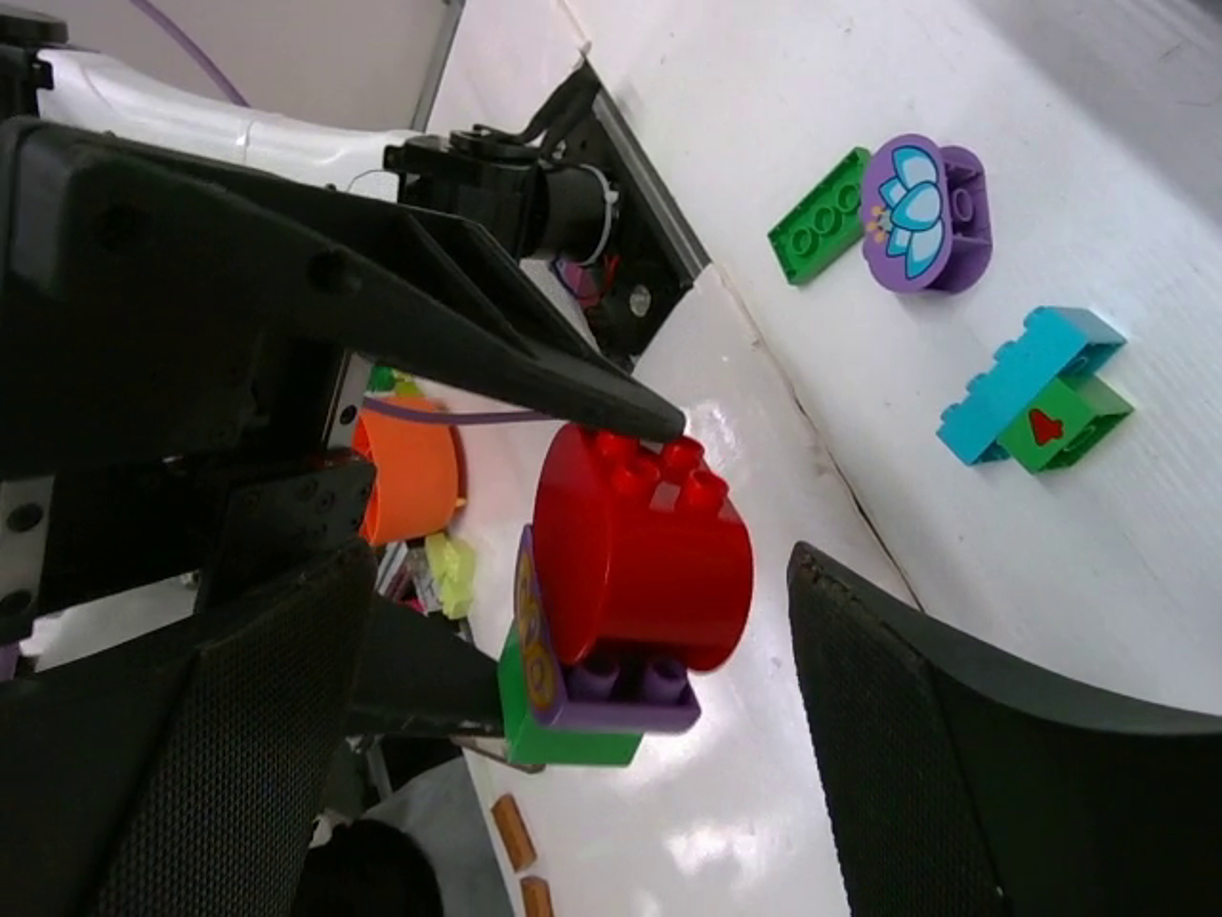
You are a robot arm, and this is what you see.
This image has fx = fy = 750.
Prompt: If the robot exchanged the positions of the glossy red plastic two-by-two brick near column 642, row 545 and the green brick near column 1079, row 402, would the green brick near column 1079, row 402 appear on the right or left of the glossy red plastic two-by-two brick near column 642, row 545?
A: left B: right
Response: A: left

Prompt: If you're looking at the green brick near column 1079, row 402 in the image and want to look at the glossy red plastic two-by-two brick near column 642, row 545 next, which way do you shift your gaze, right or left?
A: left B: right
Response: A: left

